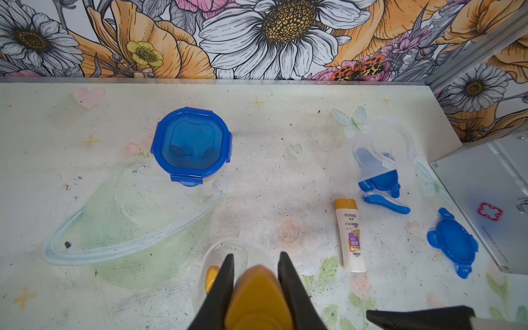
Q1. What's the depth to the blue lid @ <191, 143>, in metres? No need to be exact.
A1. Around 0.21 metres.

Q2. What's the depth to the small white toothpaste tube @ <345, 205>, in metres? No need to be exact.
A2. Around 0.36 metres.

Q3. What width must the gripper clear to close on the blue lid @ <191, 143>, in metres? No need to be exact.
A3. Around 0.08 metres.

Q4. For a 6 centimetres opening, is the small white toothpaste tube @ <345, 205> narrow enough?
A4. Yes.

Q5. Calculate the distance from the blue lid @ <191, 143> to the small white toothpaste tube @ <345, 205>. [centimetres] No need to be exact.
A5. Around 30 centimetres.

